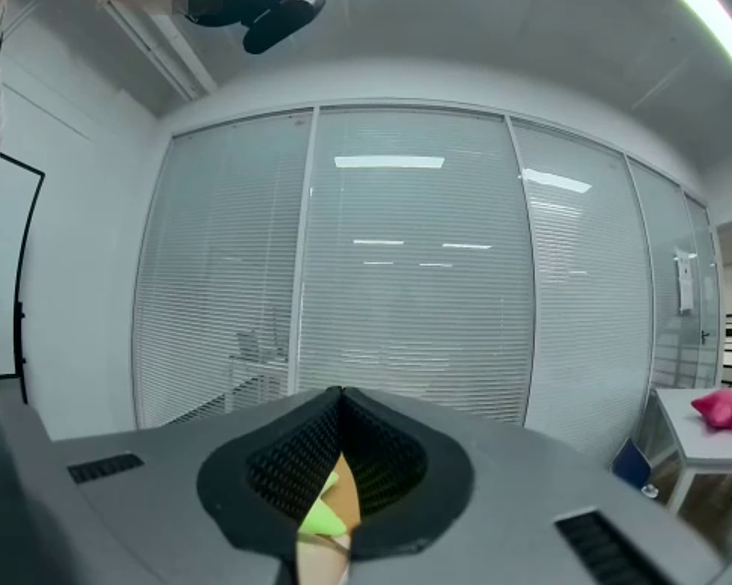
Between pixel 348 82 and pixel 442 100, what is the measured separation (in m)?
0.588

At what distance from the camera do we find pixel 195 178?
3.537 ft

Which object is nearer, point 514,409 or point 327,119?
point 514,409

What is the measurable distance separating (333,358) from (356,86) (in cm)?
155.3

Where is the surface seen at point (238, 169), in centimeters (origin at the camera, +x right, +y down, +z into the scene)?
(-72.4, -70.5, 107.2)

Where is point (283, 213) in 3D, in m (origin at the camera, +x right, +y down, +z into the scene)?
(-0.410, -0.397, 1.050)

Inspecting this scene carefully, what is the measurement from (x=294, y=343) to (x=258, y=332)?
19.4 centimetres

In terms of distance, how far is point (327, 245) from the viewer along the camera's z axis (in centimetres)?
103.2

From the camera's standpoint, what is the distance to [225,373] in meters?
1.016

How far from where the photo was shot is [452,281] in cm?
100.6

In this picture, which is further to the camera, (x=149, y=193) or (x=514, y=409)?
(x=149, y=193)

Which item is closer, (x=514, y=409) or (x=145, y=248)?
(x=514, y=409)

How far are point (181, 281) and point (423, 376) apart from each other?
1365 mm

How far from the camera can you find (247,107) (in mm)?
1087

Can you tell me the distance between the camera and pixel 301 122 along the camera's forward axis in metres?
1.079

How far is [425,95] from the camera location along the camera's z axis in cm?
106.7

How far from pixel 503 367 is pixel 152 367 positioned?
1926 mm

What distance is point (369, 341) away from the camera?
3.281 ft

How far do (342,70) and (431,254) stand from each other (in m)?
1.343

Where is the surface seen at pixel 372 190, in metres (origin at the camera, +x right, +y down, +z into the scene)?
(0.040, -0.494, 1.044)

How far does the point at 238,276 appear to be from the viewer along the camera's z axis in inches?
40.93
